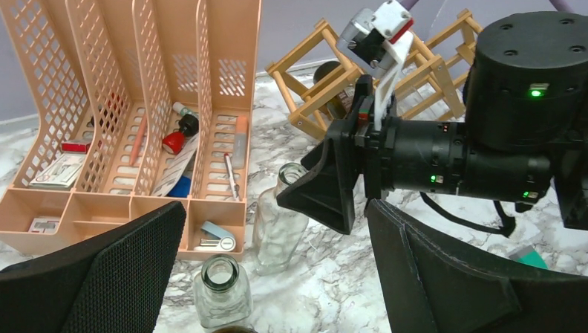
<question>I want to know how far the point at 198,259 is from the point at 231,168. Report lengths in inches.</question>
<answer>6.8 inches.</answer>
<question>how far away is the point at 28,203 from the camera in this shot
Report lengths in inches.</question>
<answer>18.0 inches.</answer>
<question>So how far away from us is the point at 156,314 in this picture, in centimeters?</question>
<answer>11.7 centimeters.</answer>
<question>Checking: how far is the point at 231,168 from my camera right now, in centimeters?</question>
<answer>59.4 centimeters.</answer>
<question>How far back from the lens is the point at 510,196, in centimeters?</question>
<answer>21.7 centimeters.</answer>
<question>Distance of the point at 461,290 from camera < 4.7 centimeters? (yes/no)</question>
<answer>No.</answer>
